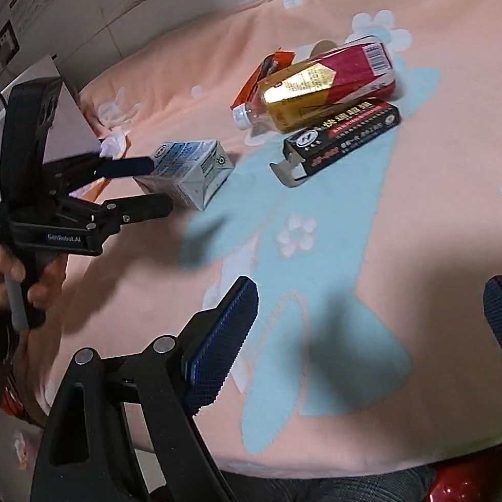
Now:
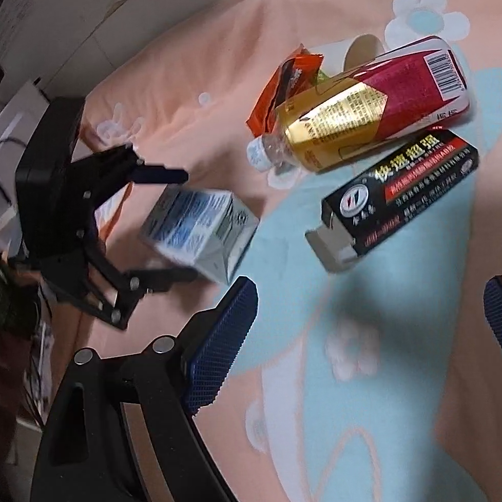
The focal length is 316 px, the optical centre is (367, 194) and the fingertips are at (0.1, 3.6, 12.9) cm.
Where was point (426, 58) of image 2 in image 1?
[364, 48]
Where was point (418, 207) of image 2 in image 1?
[352, 143]
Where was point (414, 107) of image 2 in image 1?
[354, 80]
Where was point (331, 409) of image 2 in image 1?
[274, 280]
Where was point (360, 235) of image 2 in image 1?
[309, 158]
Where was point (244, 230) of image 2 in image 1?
[222, 171]
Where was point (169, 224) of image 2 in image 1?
[163, 164]
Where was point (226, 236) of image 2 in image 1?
[208, 172]
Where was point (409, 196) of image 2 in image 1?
[345, 134]
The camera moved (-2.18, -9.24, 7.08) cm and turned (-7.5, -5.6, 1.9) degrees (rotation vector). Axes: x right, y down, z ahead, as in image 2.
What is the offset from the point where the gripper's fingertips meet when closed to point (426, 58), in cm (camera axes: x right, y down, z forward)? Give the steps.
Match in image 1: (364, 48)
Lens distortion: too large to triangulate
Depth ~ 20.8 cm
Right of the camera ~ 4.2 cm
Down from the camera ~ -9.7 cm
Offset = (right, down, depth) - fingertips = (4.2, -9.7, 20.8) - (0.1, 3.6, 12.9) = (4.1, -13.3, 7.9) cm
Would the fingertips close on that exact spot? no
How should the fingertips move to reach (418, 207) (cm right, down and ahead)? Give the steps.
Match in image 1: (352, 143)
Lens distortion: small
Corrected for the turn = (352, 143) rotated by (7.5, 5.6, -1.9) degrees = (381, 99)
Disparity in y = 99 - 207 = -108 px
Pixels from centre = 99 - 194 = -95 px
Depth = (focal length * move down - pixels from centre * move ahead) / disparity = (316 * (-9.24) - (-95) * 7.08) / (-108) = (-2919.84 - (-672.6)) / (-108) = -2247.24 / (-108) = 20.8 cm
Right of the camera = (x - centre x) * depth / focal length = (418 - 367) * 20.8 / 316 = 3.4 cm
Down from the camera = (y - centre y) * depth / focal length = (207 - 194) * 20.8 / 316 = 0.9 cm
Offset = (right, down, depth) - fingertips = (3.4, 0.9, 20.8) - (0.1, 3.6, 12.9) = (3.3, -2.7, 7.9) cm
Would the fingertips close on that exact spot? no
